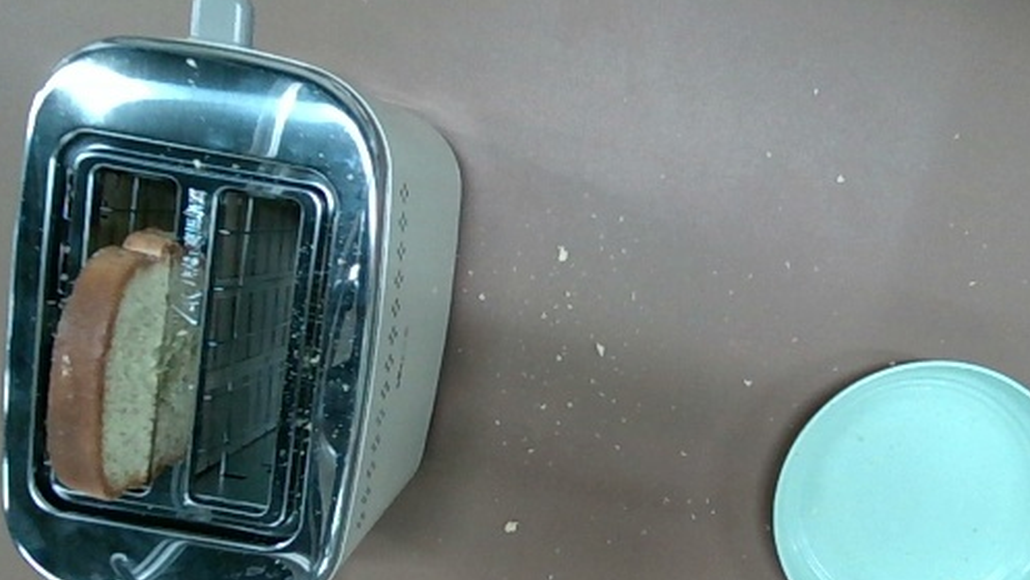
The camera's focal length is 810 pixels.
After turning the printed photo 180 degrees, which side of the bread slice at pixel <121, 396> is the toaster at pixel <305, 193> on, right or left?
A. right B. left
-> B
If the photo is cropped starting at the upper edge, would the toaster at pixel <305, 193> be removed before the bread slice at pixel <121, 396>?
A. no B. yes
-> B
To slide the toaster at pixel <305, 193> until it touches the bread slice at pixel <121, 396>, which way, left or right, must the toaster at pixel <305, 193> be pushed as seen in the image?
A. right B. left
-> B
